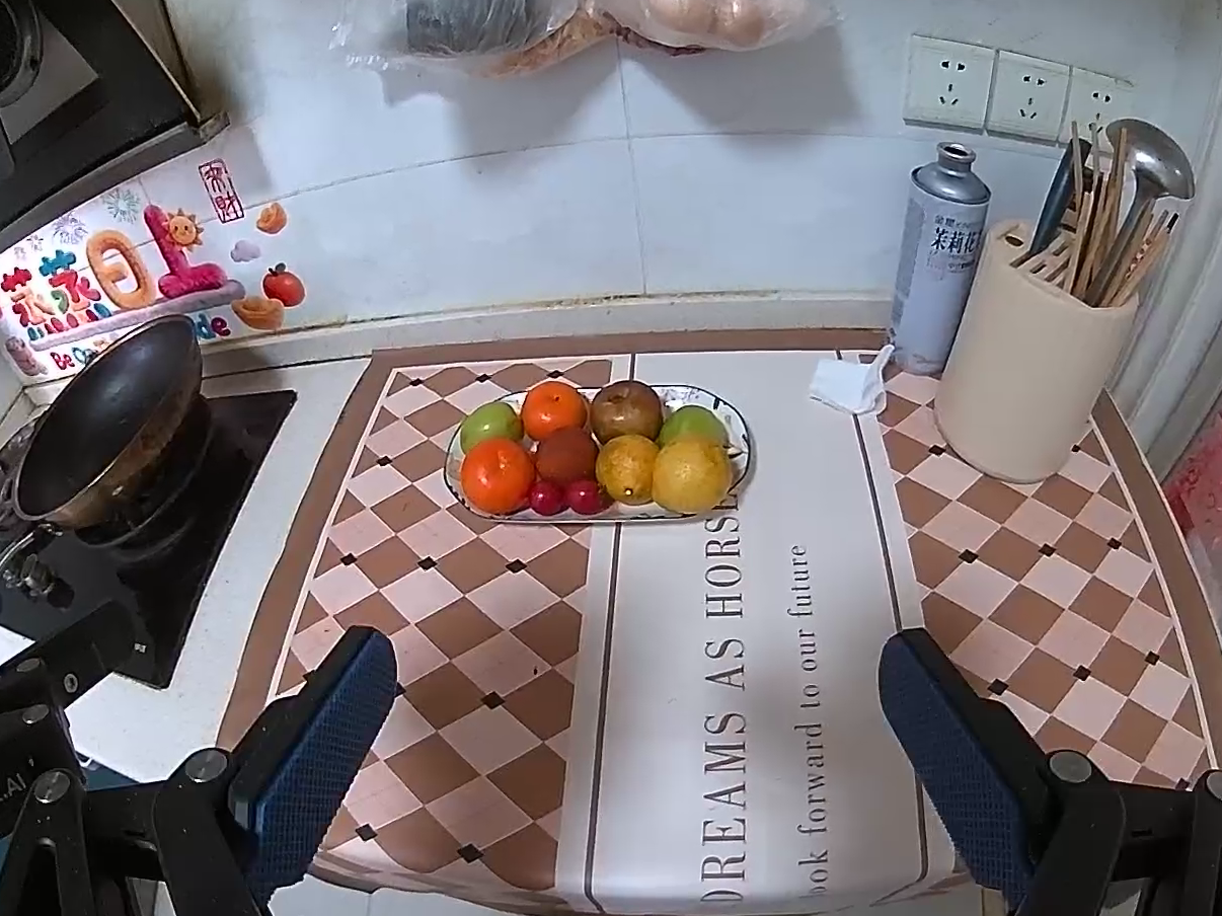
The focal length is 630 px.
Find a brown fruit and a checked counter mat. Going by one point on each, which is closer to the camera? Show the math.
Brown fruit: pixel (626, 410), depth ≈ 53.5 cm
Checked counter mat: pixel (477, 652), depth ≈ 46.5 cm
Comparison: 46.5 < 53.5
Closer to the camera: checked counter mat
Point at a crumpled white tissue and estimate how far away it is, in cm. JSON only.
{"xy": [847, 385], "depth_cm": 60.4}
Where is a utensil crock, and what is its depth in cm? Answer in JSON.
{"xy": [1029, 368], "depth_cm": 43.3}
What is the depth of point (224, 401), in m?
0.712
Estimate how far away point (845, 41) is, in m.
0.442
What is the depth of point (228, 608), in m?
0.504
